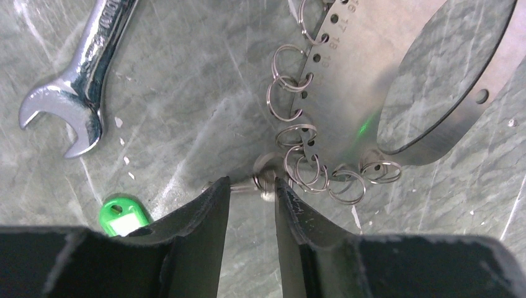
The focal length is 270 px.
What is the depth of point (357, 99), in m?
0.149
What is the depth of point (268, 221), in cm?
16.9
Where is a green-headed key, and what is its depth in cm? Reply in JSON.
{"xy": [124, 214], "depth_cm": 14.7}
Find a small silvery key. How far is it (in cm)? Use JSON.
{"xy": [257, 180], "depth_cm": 15.4}
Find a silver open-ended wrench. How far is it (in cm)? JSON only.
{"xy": [74, 93], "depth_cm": 12.0}
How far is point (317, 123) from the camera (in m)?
0.150
